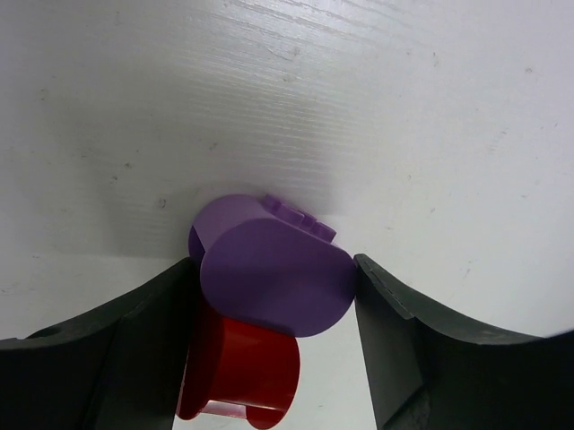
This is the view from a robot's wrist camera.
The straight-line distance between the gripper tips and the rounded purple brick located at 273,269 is 1.4 in.
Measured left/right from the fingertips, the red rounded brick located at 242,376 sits 0.4 in left.
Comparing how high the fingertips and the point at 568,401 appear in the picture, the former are higher.
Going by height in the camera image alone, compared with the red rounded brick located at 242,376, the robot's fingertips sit higher.
